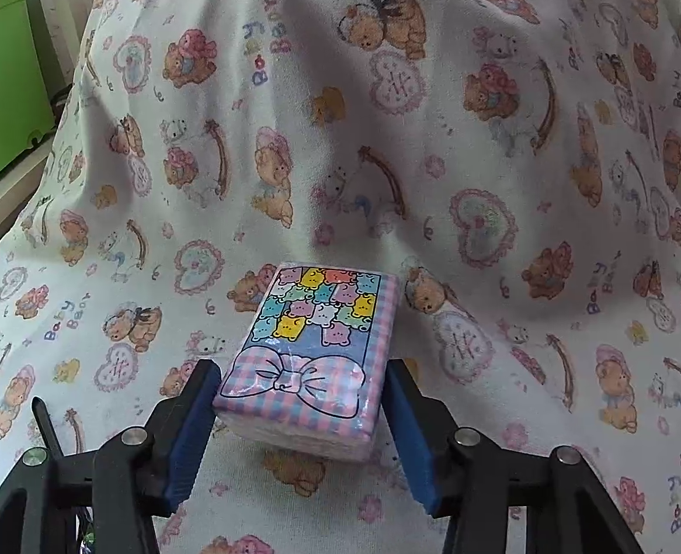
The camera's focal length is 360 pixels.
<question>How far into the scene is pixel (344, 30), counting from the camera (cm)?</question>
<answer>Around 12.5 centimetres.</answer>
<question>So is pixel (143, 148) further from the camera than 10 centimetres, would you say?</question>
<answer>Yes.</answer>
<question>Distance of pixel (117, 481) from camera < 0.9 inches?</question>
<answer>No.</answer>
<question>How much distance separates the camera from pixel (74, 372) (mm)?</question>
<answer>Around 144 millimetres.</answer>
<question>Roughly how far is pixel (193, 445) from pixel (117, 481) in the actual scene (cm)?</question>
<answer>Around 2.8 centimetres.</answer>
